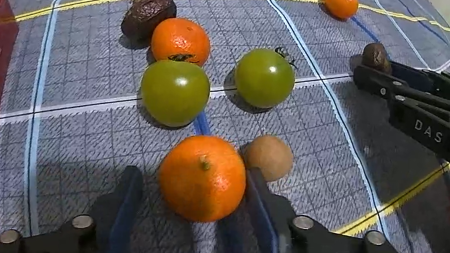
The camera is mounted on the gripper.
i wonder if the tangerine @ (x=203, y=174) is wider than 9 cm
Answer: No
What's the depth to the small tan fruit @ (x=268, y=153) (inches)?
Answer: 4.8 in
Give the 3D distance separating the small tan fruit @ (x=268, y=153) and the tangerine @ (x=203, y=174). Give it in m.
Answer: 0.039 m
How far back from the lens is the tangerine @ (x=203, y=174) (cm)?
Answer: 10.1 cm
